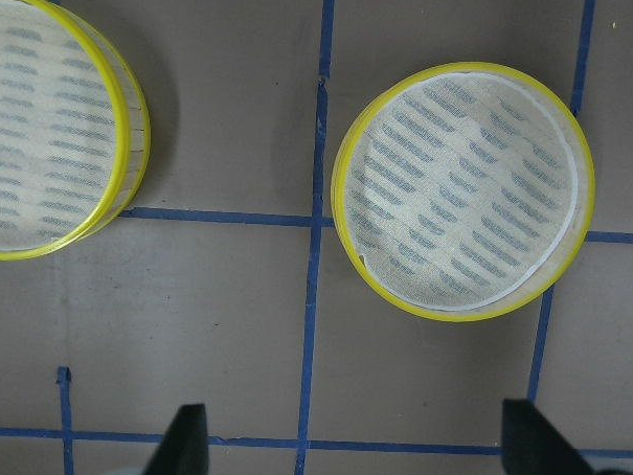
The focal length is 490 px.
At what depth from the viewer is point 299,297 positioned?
1.602 ft

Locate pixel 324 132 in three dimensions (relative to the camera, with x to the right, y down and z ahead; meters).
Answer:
(0.008, -0.099, 0.458)

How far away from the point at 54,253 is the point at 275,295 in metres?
0.22

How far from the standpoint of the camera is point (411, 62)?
448 mm

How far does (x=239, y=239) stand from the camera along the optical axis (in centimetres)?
47.5

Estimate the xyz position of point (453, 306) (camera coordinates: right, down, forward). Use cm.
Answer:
(12.8, 6.4, 45.4)

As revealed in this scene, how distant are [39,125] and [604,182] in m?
0.53

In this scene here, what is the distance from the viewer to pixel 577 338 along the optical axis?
50.4cm

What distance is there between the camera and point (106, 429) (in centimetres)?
51.1

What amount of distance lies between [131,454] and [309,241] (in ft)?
0.98

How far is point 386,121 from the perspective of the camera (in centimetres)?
43.1

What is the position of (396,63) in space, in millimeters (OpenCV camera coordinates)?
(73, -160, 448)

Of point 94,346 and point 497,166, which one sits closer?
point 497,166

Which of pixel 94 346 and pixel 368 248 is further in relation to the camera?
pixel 94 346

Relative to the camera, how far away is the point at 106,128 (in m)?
0.42

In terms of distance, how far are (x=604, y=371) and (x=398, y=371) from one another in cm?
21.8

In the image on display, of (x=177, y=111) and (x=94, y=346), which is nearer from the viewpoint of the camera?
(x=177, y=111)

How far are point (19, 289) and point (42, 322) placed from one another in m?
0.04

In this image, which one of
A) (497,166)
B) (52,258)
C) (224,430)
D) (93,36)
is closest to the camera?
(93,36)

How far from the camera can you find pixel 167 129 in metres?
0.45

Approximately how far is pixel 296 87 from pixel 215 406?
33.2 cm

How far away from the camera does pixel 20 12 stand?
0.40 meters

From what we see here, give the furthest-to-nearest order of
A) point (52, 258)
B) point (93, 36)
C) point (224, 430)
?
point (224, 430), point (52, 258), point (93, 36)
